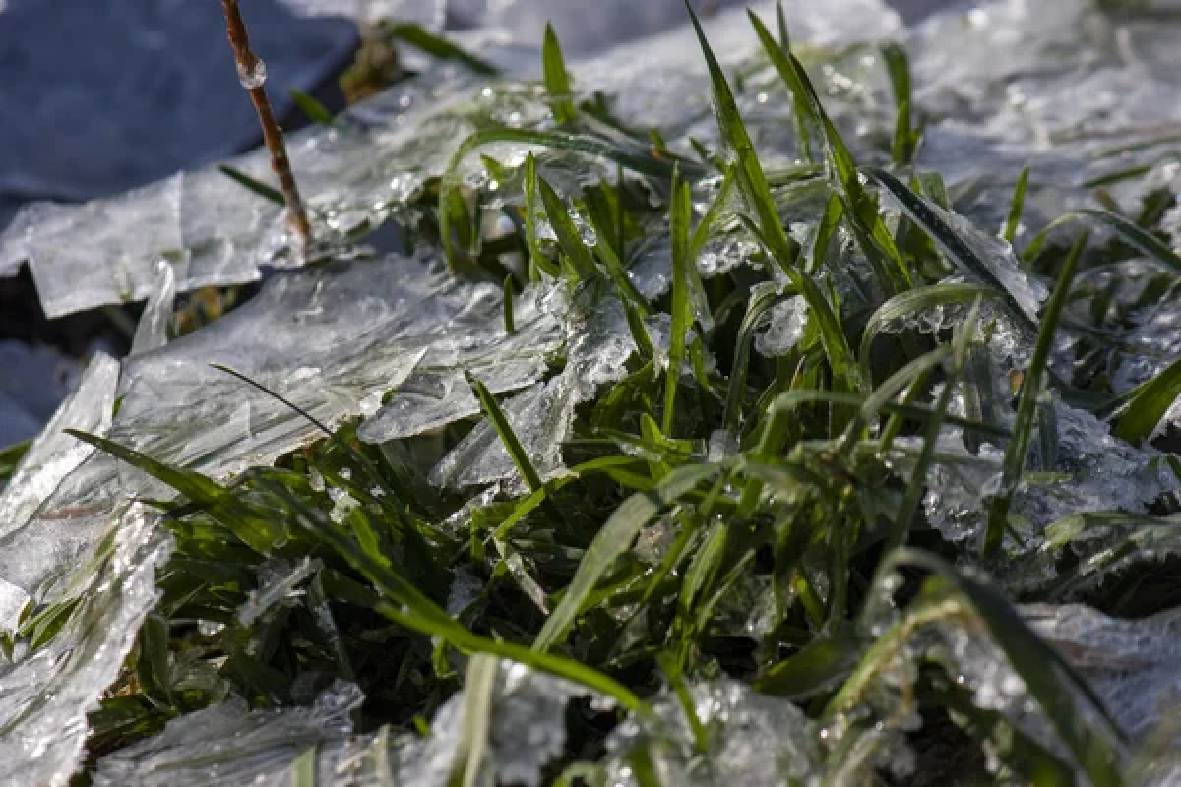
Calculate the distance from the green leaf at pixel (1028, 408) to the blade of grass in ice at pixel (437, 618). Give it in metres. 0.128
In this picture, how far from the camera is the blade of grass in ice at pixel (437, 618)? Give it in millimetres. 372
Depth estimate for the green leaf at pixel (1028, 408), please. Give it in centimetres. 37.7
